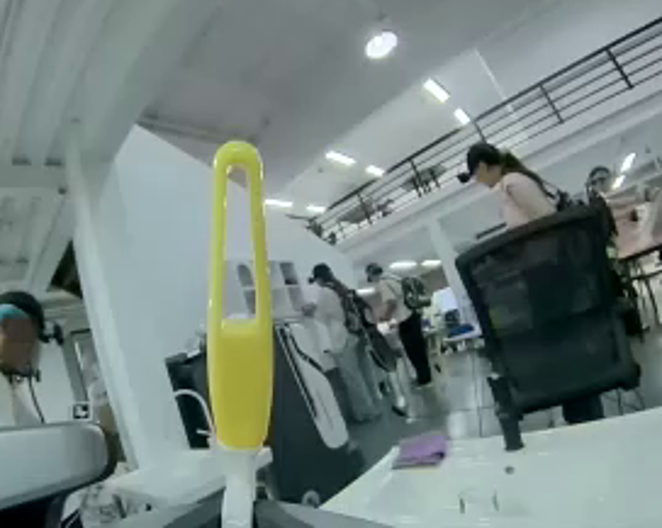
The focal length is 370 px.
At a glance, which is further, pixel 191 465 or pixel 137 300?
pixel 137 300

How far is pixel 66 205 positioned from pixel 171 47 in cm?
143.6

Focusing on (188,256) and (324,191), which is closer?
(188,256)

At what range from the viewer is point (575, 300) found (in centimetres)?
115.7

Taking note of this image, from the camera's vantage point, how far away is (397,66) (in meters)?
6.273

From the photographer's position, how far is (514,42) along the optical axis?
5.863m

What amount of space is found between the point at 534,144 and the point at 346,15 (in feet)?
11.347

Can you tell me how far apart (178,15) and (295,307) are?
293.5 centimetres

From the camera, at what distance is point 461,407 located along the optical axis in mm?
2916

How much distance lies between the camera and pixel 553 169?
219.26 inches

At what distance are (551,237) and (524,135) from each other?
5.743 meters

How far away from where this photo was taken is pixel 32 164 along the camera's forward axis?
2008 mm

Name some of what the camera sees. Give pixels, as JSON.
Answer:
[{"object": "brush", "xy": [239, 315]}]

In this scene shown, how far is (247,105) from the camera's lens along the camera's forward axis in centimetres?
637.9

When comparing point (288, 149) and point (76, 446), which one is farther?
point (288, 149)

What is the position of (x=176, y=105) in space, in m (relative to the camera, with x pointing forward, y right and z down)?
(5.758, -2.503, -2.773)

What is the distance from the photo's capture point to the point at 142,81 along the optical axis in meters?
1.681

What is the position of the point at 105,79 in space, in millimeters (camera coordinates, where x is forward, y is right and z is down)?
(1663, -1139, -1037)
